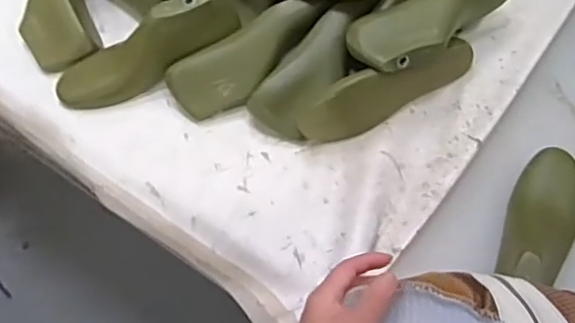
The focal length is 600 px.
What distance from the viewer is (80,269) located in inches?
62.79

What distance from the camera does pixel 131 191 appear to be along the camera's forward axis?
0.780m

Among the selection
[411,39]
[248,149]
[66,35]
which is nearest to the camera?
[411,39]

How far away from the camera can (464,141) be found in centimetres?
72.0

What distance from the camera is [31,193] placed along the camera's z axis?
1669 millimetres

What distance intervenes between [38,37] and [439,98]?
21.14 inches

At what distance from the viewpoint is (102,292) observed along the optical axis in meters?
1.561

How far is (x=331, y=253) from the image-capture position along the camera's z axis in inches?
27.13

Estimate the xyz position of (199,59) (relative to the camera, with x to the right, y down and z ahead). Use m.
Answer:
(-0.103, -0.127, 0.781)

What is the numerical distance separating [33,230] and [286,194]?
1110mm

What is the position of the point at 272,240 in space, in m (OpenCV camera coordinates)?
(-0.012, 0.090, 0.713)

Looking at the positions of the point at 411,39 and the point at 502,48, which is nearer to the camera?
the point at 411,39

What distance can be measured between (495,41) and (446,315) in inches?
19.17

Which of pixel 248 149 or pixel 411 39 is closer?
pixel 411 39

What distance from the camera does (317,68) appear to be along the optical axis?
72.7 cm

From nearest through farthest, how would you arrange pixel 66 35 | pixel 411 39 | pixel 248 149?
pixel 411 39 < pixel 248 149 < pixel 66 35

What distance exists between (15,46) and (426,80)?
1.847 feet

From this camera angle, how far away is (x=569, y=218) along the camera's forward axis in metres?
0.624

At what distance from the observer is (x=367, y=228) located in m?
0.690

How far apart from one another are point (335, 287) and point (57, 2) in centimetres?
58.9

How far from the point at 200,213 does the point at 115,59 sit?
0.756ft

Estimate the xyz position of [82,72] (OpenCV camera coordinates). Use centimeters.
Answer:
(-25.0, -11.4, 82.4)
